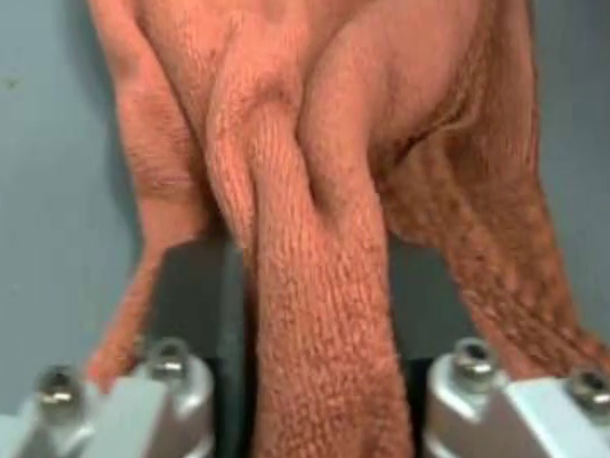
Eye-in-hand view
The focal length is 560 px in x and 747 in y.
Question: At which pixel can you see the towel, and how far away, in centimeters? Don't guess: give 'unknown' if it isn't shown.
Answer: 313,95, 12.6 centimeters

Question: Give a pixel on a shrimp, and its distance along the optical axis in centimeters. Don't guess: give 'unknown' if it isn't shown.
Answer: unknown

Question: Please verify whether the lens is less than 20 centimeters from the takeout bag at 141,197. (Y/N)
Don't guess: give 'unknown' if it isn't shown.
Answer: unknown

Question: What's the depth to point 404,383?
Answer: 9.3 centimeters

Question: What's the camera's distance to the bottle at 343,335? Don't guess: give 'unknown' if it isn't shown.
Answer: unknown

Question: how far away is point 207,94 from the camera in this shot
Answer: 13.4 centimeters

